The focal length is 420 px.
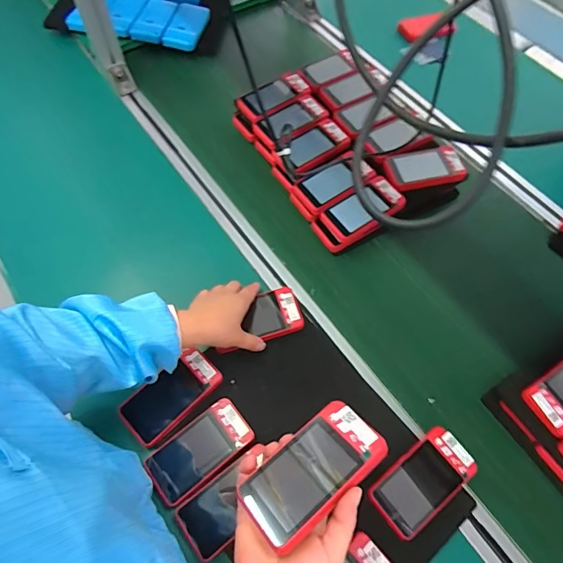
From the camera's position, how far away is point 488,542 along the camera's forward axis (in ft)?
1.554

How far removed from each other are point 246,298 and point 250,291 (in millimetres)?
26

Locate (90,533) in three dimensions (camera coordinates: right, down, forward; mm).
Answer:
(-102, 134, 223)

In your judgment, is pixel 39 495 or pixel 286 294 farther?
pixel 286 294

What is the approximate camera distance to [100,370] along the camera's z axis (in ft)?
1.297

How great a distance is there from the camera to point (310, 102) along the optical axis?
0.719 meters

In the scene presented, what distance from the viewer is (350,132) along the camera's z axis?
69.8cm

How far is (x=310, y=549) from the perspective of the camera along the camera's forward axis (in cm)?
31.5

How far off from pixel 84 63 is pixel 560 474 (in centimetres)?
110.4

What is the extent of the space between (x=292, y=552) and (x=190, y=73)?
87.0 centimetres

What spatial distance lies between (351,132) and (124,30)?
0.519m

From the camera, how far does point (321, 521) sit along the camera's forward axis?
32.4 cm

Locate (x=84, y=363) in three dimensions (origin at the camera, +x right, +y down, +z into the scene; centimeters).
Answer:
(-17.7, 7.3, 37.6)

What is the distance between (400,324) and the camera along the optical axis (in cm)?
65.1

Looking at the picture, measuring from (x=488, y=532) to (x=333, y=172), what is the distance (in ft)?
1.650

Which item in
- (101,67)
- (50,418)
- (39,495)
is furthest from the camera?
(101,67)

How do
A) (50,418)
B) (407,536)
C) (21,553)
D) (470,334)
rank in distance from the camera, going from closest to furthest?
(21,553)
(50,418)
(407,536)
(470,334)

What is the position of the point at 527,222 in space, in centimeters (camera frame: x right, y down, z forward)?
(38.9, -9.3, 66.2)

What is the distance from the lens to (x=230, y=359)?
55.3 centimetres

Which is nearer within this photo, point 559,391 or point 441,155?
point 559,391

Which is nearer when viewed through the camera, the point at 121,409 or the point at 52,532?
the point at 52,532

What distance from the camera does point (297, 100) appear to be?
0.724 metres

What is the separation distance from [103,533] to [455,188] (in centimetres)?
65.5
